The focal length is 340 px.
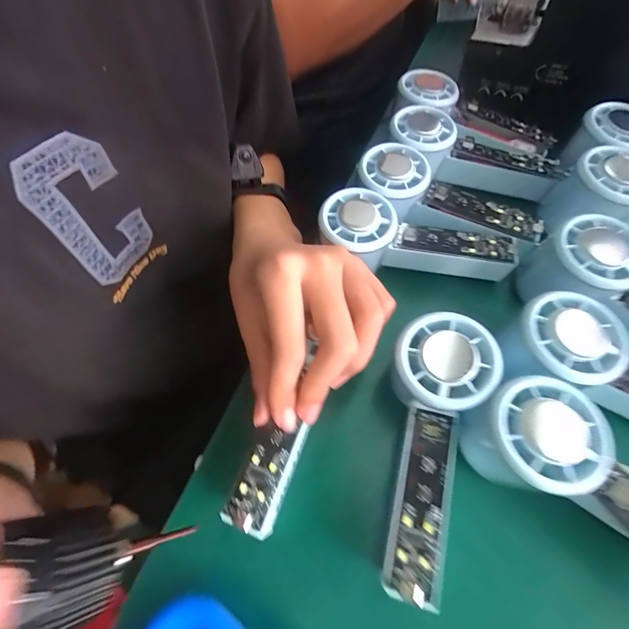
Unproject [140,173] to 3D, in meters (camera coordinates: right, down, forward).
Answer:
(-0.121, -0.098, 0.235)

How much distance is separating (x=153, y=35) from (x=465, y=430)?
31.3 centimetres

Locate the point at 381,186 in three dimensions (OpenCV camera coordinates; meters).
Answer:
(0.052, -0.101, 0.265)

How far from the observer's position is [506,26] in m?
0.324

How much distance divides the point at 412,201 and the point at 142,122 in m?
0.204

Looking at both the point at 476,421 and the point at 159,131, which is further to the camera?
the point at 159,131

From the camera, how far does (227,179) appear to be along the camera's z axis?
299mm

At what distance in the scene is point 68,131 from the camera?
0.189 metres

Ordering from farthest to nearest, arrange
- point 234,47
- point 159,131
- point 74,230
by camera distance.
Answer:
point 234,47 > point 159,131 > point 74,230

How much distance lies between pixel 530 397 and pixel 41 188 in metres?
0.290

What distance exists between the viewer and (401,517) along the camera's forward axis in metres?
0.183

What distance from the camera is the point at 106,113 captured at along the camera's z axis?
7.92 inches

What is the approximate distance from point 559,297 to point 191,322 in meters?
0.281

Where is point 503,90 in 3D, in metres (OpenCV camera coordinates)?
(0.191, -0.225, 0.341)

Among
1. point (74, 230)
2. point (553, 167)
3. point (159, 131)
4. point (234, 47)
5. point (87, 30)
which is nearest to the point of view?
point (87, 30)

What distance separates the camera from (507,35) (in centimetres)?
32.0

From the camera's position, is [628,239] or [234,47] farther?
[234,47]

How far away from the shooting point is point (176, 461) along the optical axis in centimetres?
28.1

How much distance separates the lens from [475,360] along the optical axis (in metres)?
0.193

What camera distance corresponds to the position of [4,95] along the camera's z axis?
6.34 inches

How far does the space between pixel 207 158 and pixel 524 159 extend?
27.5 centimetres

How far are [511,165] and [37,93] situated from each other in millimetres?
334
